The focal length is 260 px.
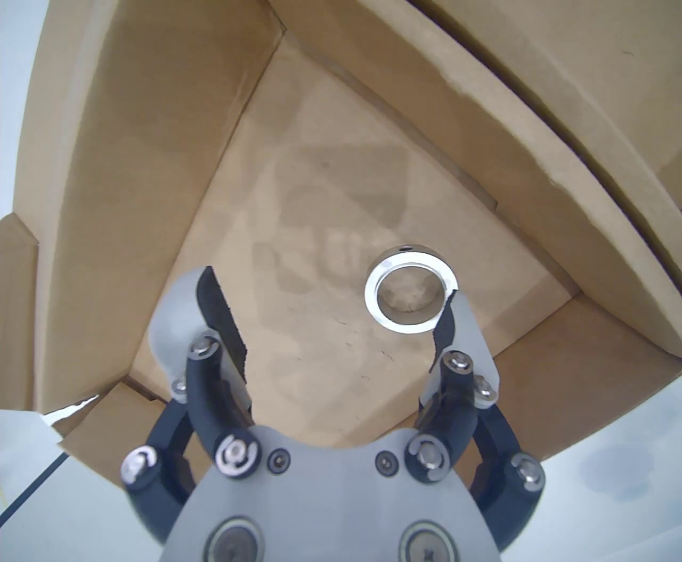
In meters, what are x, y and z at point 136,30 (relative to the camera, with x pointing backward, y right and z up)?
(-0.073, -0.063, 0.082)

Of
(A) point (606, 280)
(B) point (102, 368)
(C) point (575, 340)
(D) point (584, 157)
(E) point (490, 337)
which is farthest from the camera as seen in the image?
(B) point (102, 368)

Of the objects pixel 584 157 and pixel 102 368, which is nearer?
pixel 584 157

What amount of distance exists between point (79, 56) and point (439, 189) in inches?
5.93

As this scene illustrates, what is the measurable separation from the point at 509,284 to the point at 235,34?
0.577 feet

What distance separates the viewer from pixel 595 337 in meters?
0.114

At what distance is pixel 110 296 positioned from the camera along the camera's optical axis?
0.486 ft

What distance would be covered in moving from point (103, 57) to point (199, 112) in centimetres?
4.1

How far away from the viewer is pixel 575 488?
197 millimetres

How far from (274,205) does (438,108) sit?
0.094 meters

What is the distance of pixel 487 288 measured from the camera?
0.141 meters

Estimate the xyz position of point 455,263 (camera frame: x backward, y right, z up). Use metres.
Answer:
(-0.139, 0.068, 0.011)

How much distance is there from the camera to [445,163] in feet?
0.396

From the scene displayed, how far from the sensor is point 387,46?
66 mm

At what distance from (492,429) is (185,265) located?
18.6 centimetres

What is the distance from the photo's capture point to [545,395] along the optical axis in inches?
4.73

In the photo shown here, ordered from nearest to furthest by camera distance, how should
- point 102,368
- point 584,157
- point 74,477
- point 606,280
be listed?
1. point 584,157
2. point 606,280
3. point 102,368
4. point 74,477

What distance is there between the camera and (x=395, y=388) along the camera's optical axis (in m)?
0.180

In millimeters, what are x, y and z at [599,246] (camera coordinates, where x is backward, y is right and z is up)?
(-74, 83, 12)

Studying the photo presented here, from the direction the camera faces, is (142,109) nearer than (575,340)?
Yes

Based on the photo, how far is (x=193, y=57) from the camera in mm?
92

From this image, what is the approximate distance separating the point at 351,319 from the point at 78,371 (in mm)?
201

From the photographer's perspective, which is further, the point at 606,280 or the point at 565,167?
the point at 606,280
